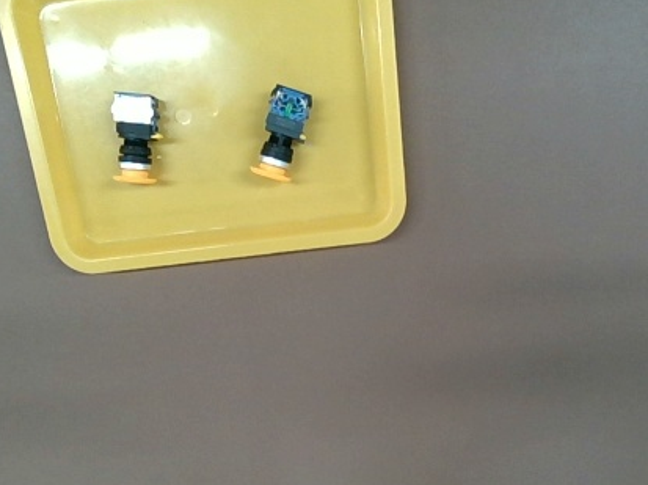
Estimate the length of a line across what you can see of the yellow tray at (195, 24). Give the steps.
Real size ≈ 33.3 cm
Edge pixels: (22, 121), (395, 79)
Size in pixels = √((395 − 22)² + (121 − 79)²) = 375 px
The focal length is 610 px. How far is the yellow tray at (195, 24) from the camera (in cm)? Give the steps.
Distance from the camera = focal length × real size / size in pixels = 610 × 33.3 / 375 = 54.2 cm
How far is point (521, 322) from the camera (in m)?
0.616
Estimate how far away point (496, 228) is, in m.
0.589
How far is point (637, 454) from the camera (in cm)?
65.7
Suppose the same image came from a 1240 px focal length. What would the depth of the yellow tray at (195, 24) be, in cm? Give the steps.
Distance from the camera = focal length × real size / size in pixels = 1240 × 33.3 / 375 = 110.1 cm
